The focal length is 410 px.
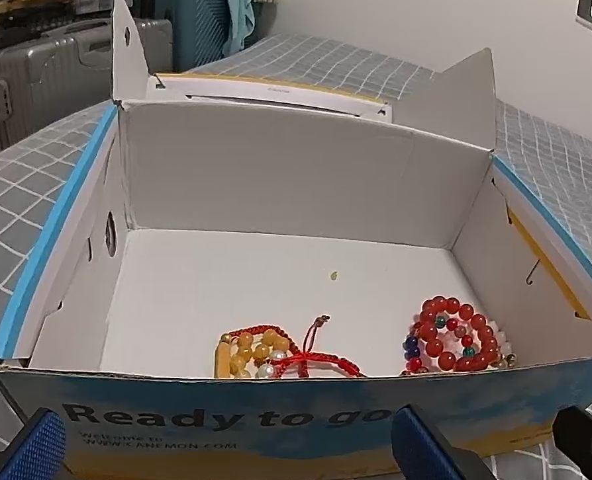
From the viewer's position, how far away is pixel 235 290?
12.10 inches

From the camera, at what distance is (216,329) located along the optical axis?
0.27 metres

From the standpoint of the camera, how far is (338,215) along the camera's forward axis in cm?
37.3

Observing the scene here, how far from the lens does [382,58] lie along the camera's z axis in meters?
1.18

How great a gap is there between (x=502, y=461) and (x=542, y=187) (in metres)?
0.70

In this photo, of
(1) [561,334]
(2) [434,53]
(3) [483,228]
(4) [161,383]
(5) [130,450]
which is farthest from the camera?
(2) [434,53]

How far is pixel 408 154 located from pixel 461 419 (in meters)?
0.24

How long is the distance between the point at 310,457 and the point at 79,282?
150mm

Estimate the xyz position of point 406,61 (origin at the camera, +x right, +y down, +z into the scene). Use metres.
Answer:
(0.377, -0.593, 1.219)

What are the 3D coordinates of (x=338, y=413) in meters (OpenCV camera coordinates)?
(0.017, 0.064, 0.141)

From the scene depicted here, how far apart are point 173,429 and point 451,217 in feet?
1.12

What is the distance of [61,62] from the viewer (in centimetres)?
60.6

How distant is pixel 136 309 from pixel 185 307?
0.04 meters

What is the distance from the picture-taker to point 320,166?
33.9 cm

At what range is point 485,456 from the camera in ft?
0.75

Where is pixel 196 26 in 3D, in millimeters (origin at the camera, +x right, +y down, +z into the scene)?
(-232, -570, 939)

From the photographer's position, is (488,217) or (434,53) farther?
(434,53)

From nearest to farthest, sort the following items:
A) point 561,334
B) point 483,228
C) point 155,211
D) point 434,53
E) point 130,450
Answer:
point 130,450
point 561,334
point 155,211
point 483,228
point 434,53

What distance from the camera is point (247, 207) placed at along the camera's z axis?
0.35m

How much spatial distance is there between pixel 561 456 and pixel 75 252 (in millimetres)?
364

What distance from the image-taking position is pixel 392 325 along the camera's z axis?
311 mm

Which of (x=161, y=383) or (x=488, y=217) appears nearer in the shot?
(x=161, y=383)

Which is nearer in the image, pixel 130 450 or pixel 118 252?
pixel 130 450
